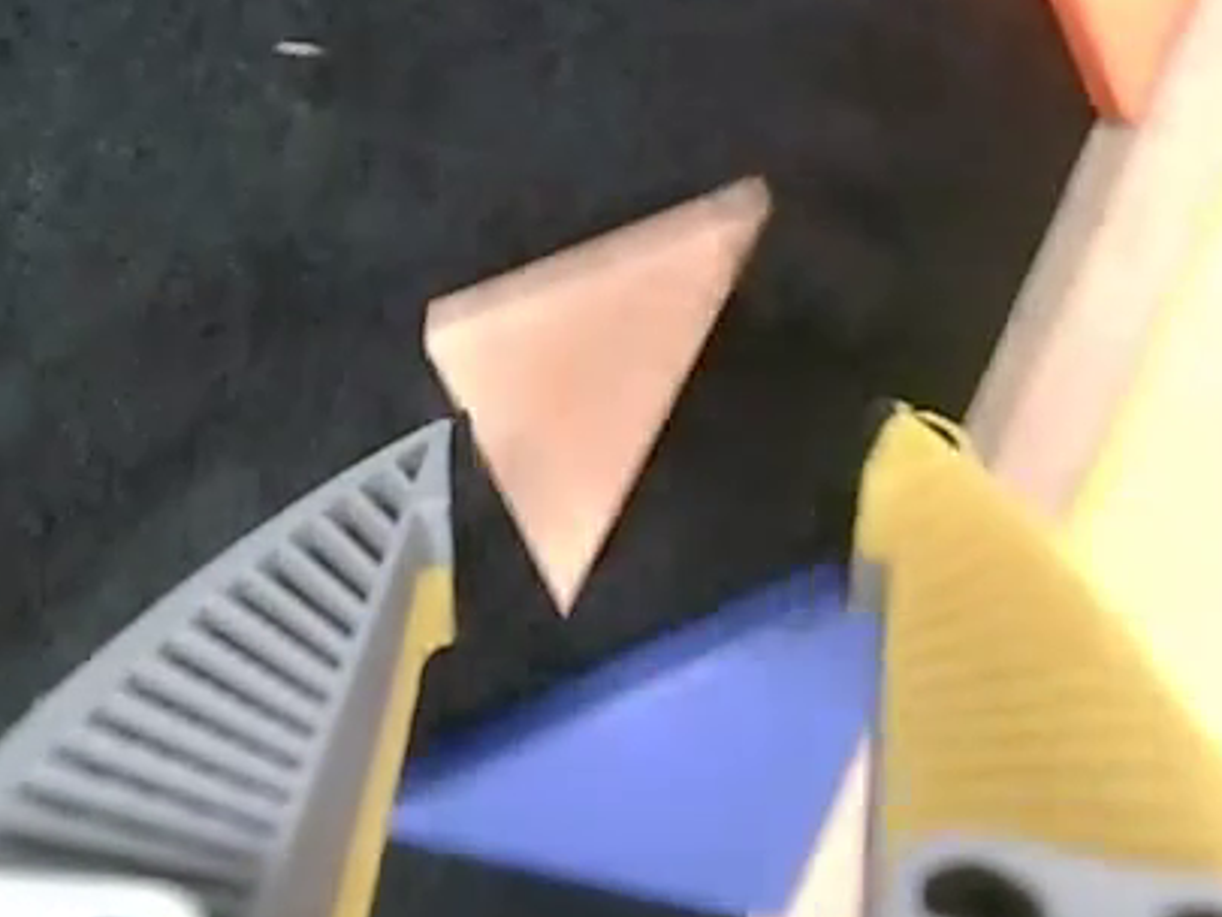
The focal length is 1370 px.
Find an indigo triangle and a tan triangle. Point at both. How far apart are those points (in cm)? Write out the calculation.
Indigo triangle: at (665, 761), depth: about 14.3 cm
Tan triangle: at (580, 360), depth: about 13.9 cm
Offset in the image plane: about 4.3 cm
Depth offset = 14.3 - 13.9 = 0.4 cm
Distance = sqrt(offset in the image plane^2 + depth offset^2) = sqrt(4.3^2 + 0.4^2) = 4.3 cm
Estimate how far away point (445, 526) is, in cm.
11.4
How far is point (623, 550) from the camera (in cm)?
14.5
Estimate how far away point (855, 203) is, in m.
0.136
